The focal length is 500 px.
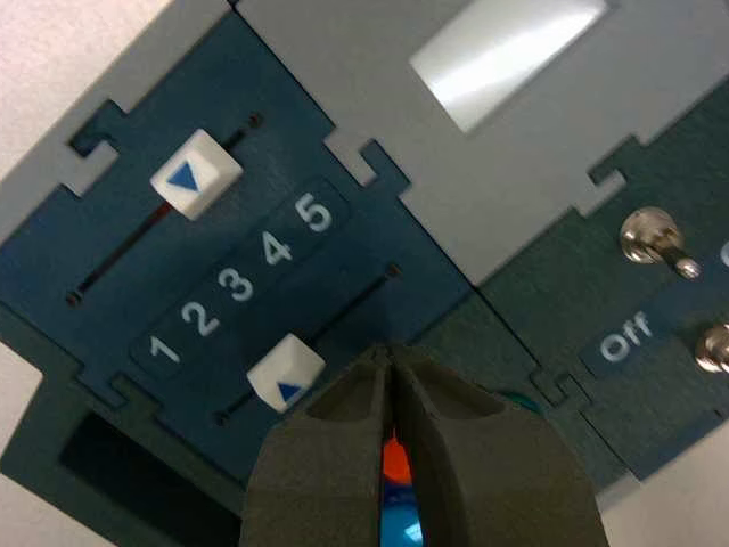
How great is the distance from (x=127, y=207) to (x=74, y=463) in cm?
8.7

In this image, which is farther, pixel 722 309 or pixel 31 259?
pixel 722 309

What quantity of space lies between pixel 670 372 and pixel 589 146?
86mm

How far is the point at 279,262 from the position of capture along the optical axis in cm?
13.9

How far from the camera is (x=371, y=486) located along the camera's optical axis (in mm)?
70

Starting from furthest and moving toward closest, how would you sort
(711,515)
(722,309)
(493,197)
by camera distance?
1. (711,515)
2. (722,309)
3. (493,197)

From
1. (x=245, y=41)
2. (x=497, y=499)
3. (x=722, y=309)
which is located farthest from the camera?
(x=722, y=309)

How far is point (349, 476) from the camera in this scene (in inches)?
2.82

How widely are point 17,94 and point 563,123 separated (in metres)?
0.204

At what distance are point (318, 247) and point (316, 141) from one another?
0.029 m

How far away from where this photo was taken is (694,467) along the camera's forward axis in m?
0.306

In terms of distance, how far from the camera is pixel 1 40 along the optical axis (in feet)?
0.614

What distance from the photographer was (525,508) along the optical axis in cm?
6.9

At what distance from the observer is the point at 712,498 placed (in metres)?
0.317

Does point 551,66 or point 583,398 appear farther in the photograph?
point 583,398

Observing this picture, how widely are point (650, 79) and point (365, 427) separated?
124mm

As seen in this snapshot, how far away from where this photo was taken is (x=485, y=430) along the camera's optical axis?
8.4 centimetres

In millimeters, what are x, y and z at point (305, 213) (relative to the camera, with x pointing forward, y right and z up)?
(136, -16, 16)

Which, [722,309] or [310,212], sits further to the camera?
[722,309]

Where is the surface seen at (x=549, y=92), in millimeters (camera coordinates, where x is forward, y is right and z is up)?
(135, 50, 49)

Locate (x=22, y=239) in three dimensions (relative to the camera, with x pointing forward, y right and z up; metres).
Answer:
(0.128, -0.091, 0.009)

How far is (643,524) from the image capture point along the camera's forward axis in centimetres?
31.7

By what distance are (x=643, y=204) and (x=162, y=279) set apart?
0.142 m
